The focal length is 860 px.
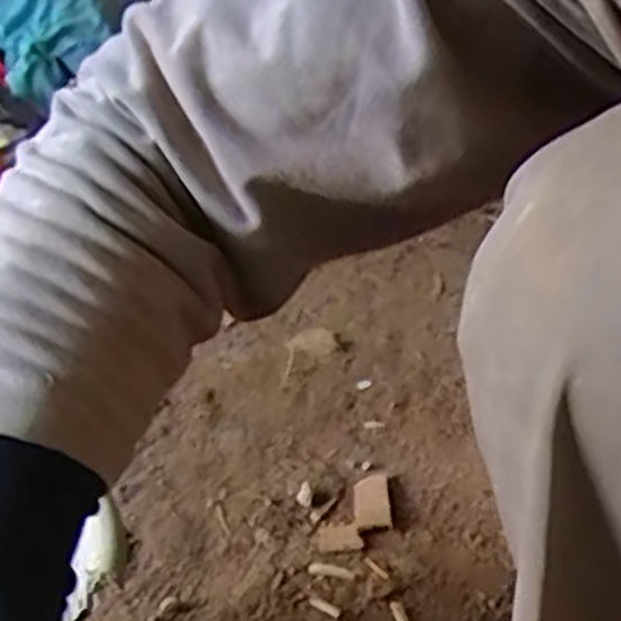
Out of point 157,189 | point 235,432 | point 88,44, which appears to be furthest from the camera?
point 88,44

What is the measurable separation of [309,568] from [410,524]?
0.394 ft

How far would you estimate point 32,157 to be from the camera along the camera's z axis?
0.314 meters

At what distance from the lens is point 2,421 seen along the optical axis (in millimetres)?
262

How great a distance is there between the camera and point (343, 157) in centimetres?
30.9

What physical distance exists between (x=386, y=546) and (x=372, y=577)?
4.6 centimetres

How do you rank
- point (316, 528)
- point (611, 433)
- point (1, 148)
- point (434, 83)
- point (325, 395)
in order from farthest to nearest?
point (1, 148), point (325, 395), point (316, 528), point (434, 83), point (611, 433)

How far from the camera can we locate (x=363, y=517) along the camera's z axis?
82.4 centimetres

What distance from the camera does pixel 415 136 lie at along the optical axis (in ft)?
0.972

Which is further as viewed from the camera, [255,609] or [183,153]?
[255,609]

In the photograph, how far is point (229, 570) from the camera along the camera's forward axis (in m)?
0.750

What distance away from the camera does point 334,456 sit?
92.7 cm

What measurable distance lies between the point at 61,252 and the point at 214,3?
0.100m

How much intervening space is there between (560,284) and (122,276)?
149 millimetres

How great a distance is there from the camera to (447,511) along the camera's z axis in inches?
33.35

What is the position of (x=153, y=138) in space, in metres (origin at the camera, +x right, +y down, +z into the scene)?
(-0.056, -0.062, 0.311)

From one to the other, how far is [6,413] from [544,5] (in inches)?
8.06

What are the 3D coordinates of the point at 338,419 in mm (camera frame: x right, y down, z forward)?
(33, 127, 1004)

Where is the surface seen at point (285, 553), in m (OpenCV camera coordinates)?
(-0.022, 0.220, 0.776)

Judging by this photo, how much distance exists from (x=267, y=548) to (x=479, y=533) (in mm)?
202

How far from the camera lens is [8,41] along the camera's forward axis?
163.3 cm

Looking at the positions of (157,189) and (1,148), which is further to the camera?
(1,148)
